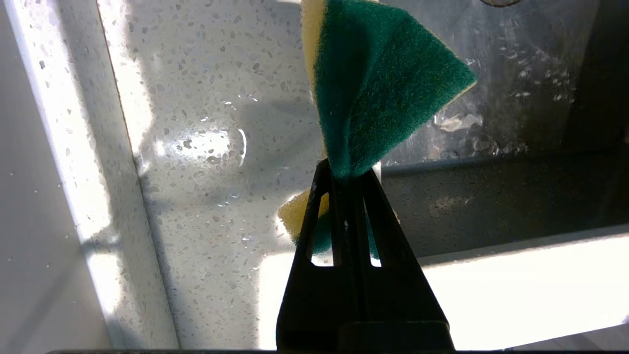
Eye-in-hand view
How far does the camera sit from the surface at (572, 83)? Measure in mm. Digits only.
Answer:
459
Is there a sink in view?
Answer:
Yes, there is a sink in view.
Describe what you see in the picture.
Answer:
Your black gripper is holding a green-and-yellow sponge over a wet, speckled counter beside a metal sink, with bright sunlight falling across the surfaces.
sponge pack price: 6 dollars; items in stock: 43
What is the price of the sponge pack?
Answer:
6 dollars
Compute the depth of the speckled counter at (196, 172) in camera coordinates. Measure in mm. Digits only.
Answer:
199
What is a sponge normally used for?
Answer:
It is normally used for wiping and scrubbing dishes or surfaces clean.
